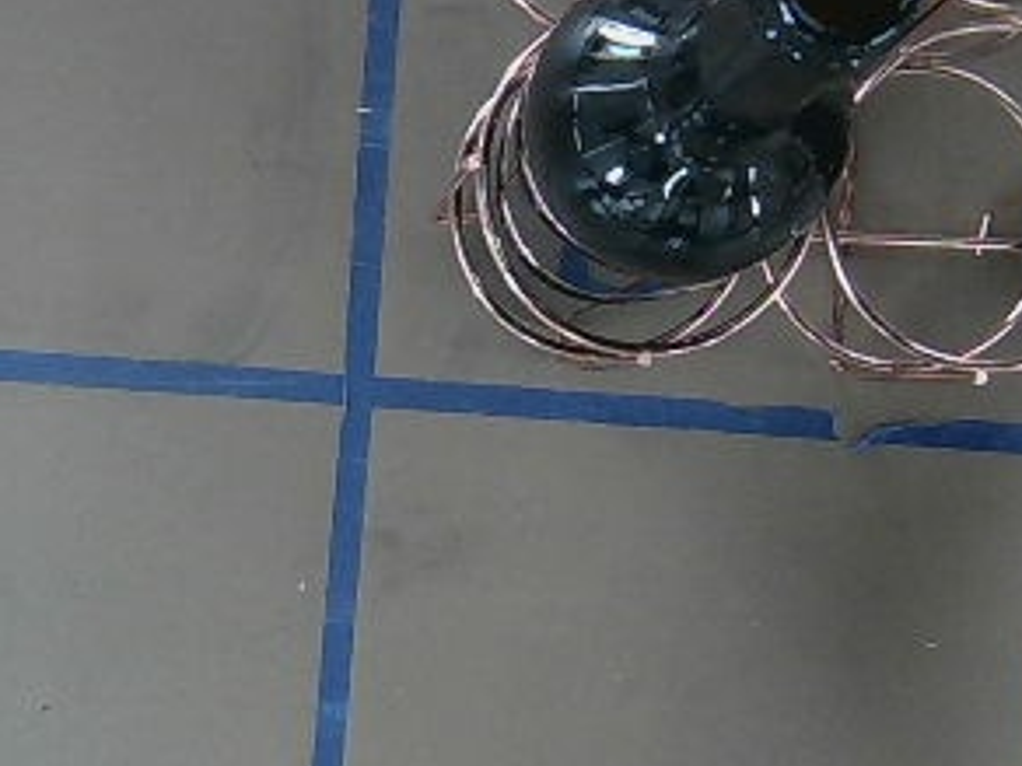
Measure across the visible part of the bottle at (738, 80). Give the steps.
Real size ≈ 6.5 cm
Endpoints: (578, 4), (850, 133)
Size in pixels = √((850 - 578)² + (133 - 4)²) = 301 px
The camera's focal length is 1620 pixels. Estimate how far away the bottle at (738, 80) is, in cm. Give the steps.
Distance = focal length × real size / size in pixels = 1620 × 6.5 / 301 = 35.0 cm
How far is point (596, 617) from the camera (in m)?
0.526
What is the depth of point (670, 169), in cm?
34.0
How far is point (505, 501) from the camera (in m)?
0.521
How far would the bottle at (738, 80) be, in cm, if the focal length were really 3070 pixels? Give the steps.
Distance = focal length × real size / size in pixels = 3070 × 6.5 / 301 = 66.3 cm
